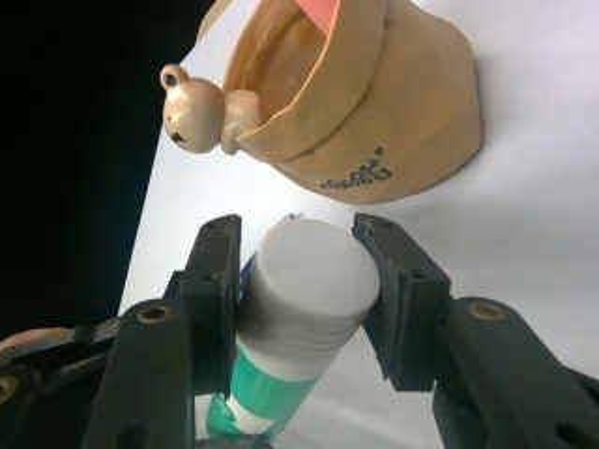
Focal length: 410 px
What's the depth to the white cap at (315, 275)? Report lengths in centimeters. Roughly 8.2 centimeters
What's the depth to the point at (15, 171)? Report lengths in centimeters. Roughly 96.6 centimeters
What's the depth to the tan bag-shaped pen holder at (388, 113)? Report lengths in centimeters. Roughly 13.1 centimeters
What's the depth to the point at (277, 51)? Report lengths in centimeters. Roughly 17.6 centimeters
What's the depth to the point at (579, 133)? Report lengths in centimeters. Roughly 13.1 centimeters
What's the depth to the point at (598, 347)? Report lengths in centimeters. Roughly 11.4 centimeters
